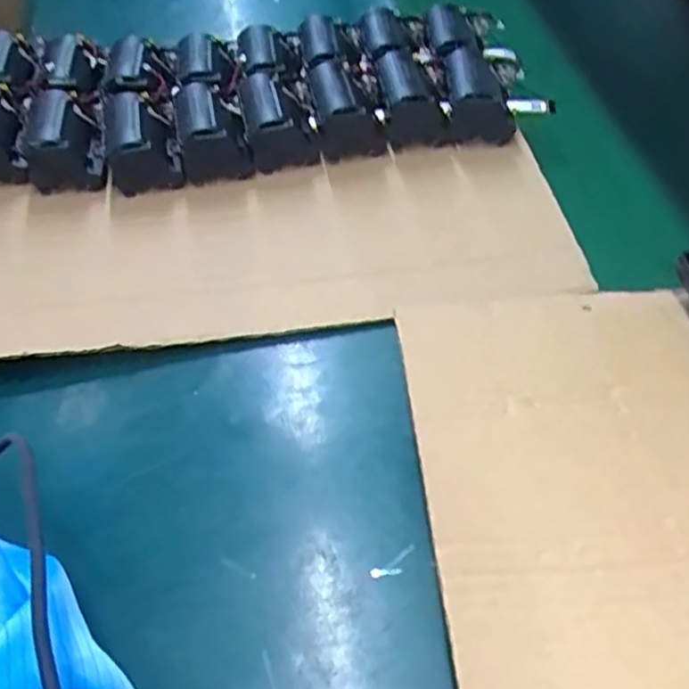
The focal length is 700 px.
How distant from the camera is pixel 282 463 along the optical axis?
1.188 ft

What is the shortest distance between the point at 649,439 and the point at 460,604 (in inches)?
4.57

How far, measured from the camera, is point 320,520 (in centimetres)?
34.1

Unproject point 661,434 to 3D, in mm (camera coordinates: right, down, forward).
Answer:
(139, 39, 308)

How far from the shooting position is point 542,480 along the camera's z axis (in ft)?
0.950

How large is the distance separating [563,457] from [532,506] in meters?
0.028

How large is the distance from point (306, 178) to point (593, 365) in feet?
0.787

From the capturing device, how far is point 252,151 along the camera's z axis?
47.0 centimetres

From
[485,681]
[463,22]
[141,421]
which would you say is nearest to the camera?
[485,681]

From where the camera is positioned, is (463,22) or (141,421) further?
(463,22)

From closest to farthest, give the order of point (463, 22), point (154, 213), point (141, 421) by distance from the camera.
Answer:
point (141, 421), point (154, 213), point (463, 22)

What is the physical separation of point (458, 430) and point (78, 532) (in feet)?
0.634

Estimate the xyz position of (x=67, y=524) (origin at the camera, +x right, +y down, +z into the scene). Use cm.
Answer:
(-13.8, 9.0, 34.9)

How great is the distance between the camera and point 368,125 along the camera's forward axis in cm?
48.0

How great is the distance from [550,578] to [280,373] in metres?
0.187

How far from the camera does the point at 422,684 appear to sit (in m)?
0.294

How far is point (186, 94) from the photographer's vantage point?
1.531 feet

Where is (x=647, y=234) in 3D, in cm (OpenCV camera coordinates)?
(20.8, -7.5, 48.4)

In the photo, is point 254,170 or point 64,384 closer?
point 64,384

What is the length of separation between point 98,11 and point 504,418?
16.94 inches

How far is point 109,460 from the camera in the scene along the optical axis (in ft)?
1.224

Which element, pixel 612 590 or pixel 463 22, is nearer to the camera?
pixel 612 590

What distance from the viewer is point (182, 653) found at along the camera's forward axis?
310 mm
